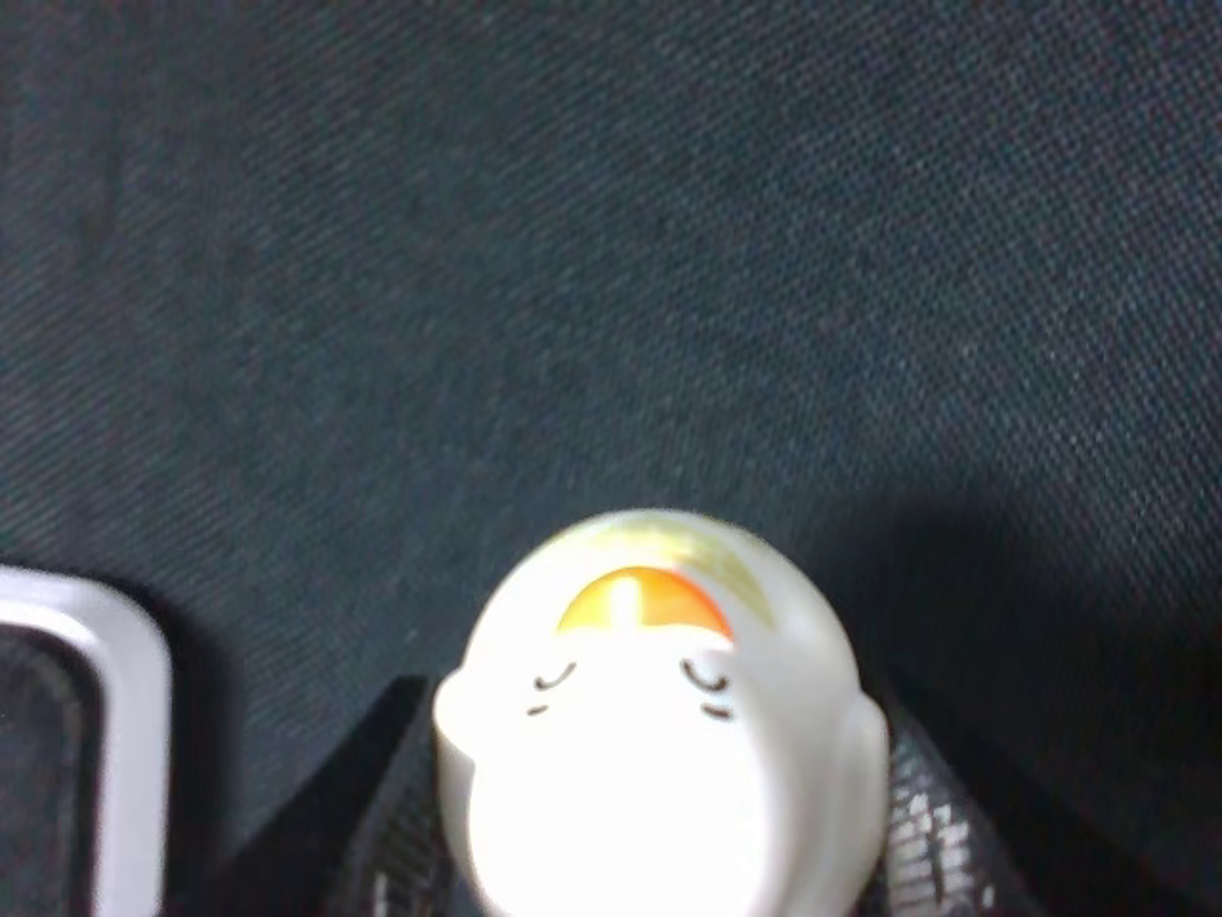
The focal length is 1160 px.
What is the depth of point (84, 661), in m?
0.185
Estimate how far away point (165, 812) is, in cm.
20.5
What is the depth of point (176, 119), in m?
0.190
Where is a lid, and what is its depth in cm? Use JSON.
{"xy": [659, 734], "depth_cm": 9.1}
